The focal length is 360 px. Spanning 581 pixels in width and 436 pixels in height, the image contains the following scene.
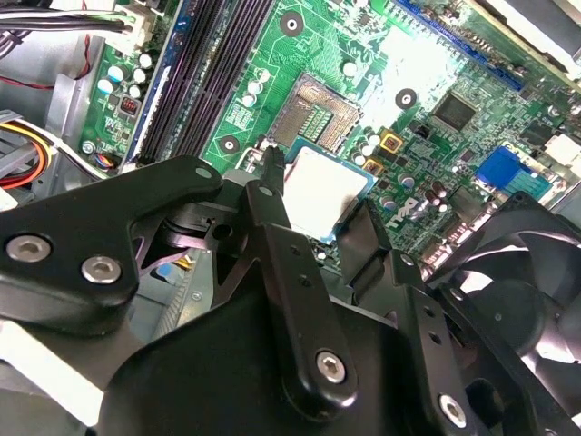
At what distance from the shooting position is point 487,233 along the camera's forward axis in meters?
0.186

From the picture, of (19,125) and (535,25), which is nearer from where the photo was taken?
(535,25)

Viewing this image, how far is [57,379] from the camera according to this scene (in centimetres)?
5.8

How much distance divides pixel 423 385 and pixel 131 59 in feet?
0.659

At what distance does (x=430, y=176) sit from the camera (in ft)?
0.750

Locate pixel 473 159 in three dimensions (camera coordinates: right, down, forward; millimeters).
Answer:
(114, -35, 222)

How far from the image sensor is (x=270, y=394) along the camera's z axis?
0.061 metres

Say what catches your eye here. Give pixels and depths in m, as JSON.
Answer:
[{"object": "open socket", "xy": [317, 113], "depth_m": 0.205}, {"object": "black fan", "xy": [522, 272], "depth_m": 0.168}, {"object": "green motherboard", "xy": [437, 64], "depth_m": 0.193}, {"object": "cpu", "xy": [322, 189], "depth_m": 0.147}]

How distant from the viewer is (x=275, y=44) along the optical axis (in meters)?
0.188

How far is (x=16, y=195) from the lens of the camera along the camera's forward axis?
22.8 cm

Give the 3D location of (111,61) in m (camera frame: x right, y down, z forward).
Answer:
(-0.096, -0.083, 0.191)

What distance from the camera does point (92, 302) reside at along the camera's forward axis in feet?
0.195

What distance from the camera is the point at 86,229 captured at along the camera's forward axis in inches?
2.77

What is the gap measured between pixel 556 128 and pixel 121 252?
247 millimetres

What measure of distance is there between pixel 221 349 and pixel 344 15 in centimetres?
17.7

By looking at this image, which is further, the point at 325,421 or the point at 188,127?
the point at 188,127

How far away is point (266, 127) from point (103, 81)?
0.090m

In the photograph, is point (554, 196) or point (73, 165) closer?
point (554, 196)
